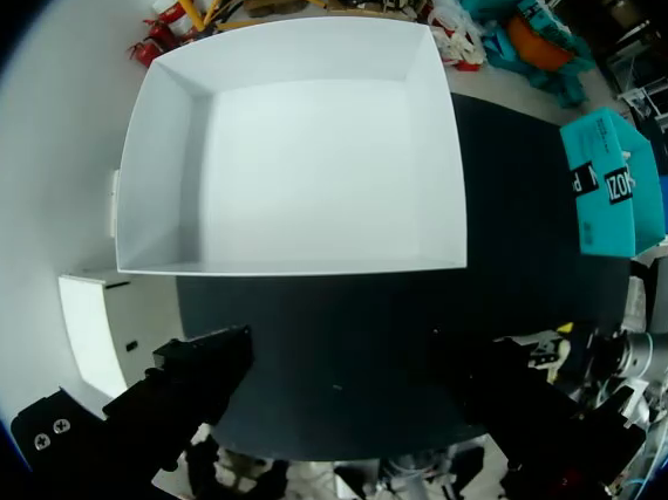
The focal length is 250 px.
The actual distance between the point at (x=379, y=93) and the point at (x=272, y=402) is close to 0.536 meters.
The straight-line distance between the point at (x=311, y=210) and the point at (x=279, y=357) is 0.228 meters.
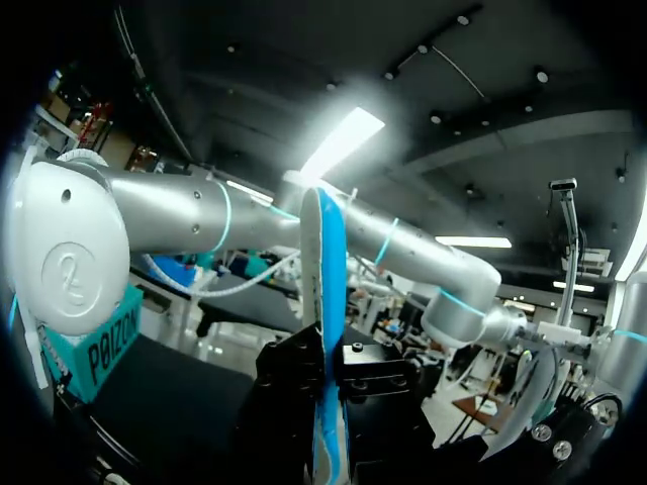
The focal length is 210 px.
The actual distance between the point at (x=270, y=93) and the point at (x=374, y=165) is close to 1.773 meters.
The straight-line distance between the point at (x=212, y=111) and the point at (x=200, y=91) is 0.488 meters.
